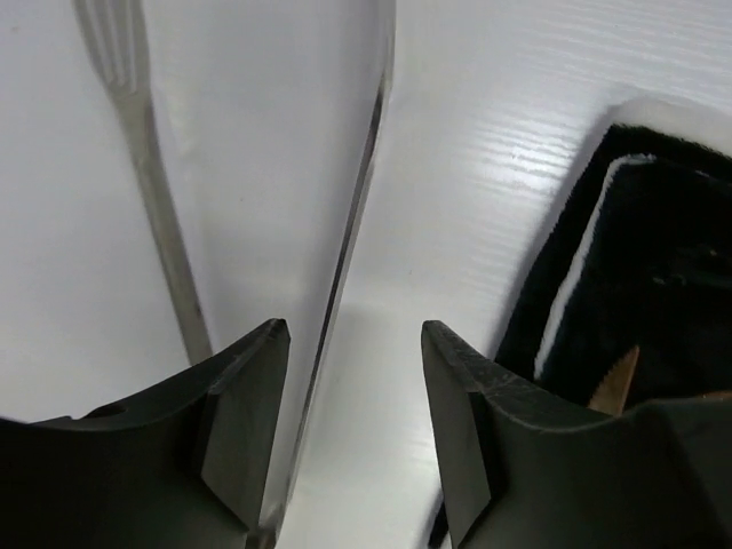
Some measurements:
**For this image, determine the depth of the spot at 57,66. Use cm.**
It's about 20.7 centimeters away.

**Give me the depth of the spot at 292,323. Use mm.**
That's 210 millimeters.

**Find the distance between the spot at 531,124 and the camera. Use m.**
About 0.194 meters from the camera.

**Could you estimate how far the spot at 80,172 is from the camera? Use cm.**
21.1 centimeters from the camera.

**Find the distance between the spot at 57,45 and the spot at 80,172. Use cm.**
Just about 5.8 centimeters.

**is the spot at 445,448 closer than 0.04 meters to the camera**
no

